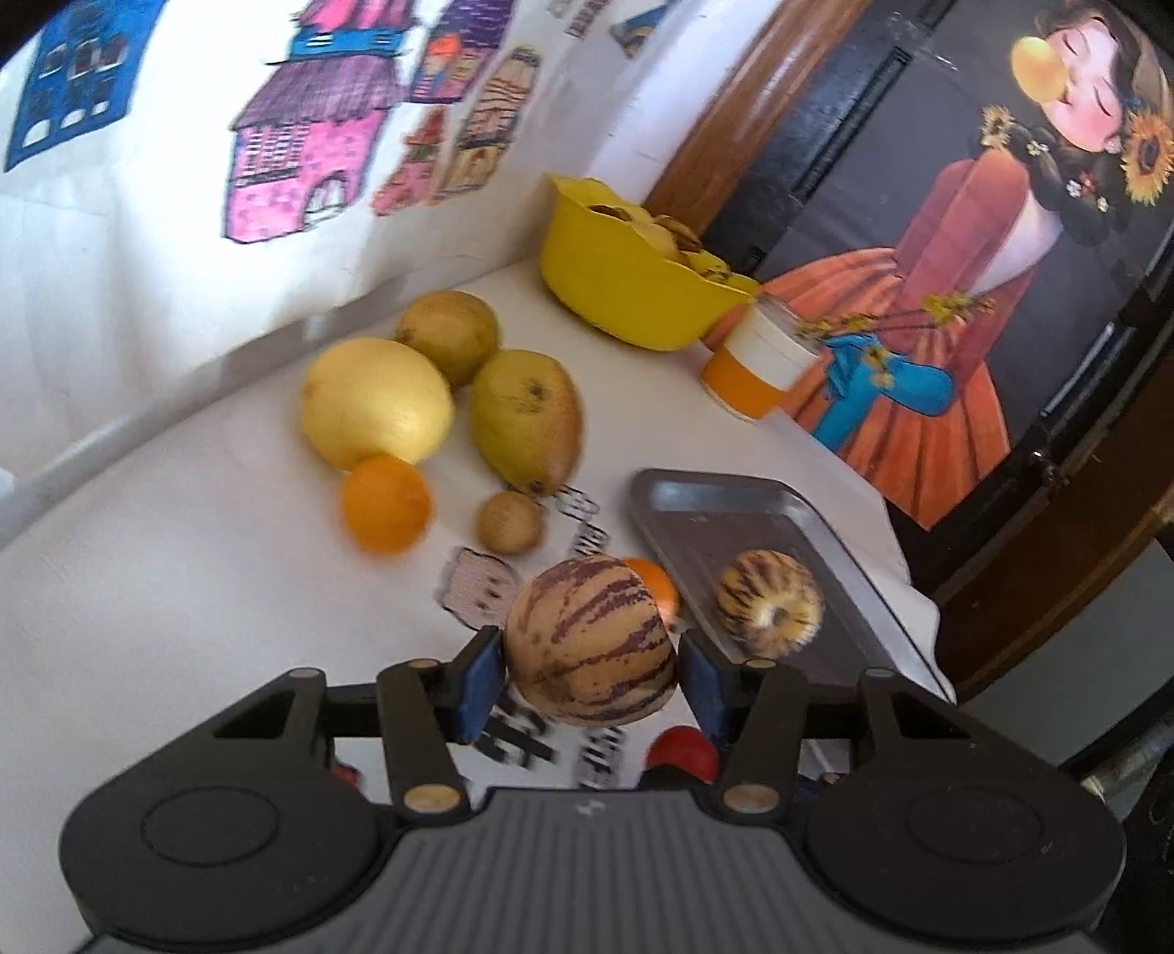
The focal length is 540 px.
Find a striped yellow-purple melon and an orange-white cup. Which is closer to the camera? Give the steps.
Striped yellow-purple melon: pixel (588, 650), depth ≈ 11.7 cm
Orange-white cup: pixel (760, 362), depth ≈ 45.0 cm
Comparison: 11.7 < 45.0
Closer to the camera: striped yellow-purple melon
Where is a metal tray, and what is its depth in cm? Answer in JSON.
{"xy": [695, 521], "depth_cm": 31.8}
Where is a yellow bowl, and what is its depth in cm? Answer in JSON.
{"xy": [601, 269], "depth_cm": 39.2}
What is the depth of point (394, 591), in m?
0.178
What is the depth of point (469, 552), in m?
0.211
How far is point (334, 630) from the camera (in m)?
0.155
